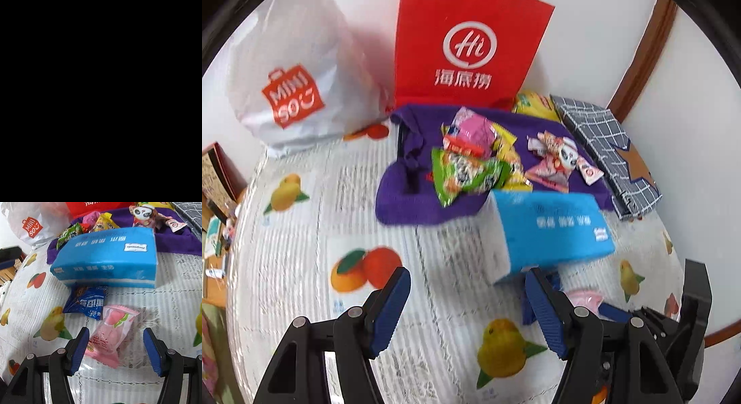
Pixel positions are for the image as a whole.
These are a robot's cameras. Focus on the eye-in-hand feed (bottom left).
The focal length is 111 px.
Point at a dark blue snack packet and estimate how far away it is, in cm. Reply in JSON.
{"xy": [86, 302], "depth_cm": 14.8}
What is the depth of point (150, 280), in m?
0.135
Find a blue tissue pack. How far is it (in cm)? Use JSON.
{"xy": [109, 257], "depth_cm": 12.2}
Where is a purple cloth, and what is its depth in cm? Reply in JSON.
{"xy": [173, 241], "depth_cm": 15.8}
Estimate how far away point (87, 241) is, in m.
0.145
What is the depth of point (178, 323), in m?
0.123
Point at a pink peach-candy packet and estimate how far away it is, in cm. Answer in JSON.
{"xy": [112, 335], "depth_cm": 11.2}
